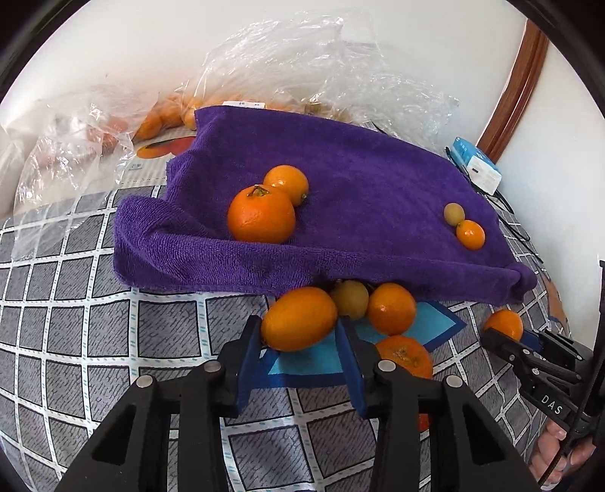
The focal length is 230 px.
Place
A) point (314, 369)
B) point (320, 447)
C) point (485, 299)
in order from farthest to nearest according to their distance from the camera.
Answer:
point (485, 299)
point (314, 369)
point (320, 447)

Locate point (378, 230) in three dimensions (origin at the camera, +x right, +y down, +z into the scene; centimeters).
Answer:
(6.7, -2.7, 18.6)

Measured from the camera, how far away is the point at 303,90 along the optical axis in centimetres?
27.2

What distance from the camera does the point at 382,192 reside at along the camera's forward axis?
22.3 centimetres

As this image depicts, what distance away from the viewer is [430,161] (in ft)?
0.885

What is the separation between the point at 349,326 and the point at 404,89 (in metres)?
0.372

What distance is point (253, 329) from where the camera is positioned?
0.100 meters

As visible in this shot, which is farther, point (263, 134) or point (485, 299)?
point (263, 134)

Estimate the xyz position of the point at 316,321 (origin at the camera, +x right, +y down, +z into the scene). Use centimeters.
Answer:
(0.9, 2.8, 10.9)

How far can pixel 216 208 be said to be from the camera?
6.16 inches

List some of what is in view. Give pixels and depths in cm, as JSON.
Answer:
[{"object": "larger orange", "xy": [405, 356], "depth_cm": 10.3}, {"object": "round orange fruit", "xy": [391, 309], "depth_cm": 12.3}, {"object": "oval orange kumquat-shaped fruit", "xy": [299, 319], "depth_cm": 10.6}, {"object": "small yellow-green fruit", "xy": [350, 299], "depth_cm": 12.7}, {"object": "stemmed orange", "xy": [261, 214], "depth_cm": 12.8}, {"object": "small orange", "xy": [470, 235], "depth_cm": 19.2}]

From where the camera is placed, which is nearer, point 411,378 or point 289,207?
point 411,378

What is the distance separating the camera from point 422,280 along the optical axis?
136mm

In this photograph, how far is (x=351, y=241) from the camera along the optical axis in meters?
0.171

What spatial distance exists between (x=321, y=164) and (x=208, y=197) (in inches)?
5.00

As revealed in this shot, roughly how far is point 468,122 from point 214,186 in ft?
2.038

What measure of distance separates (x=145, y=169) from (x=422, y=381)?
27.2cm

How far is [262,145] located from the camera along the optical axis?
0.222 meters
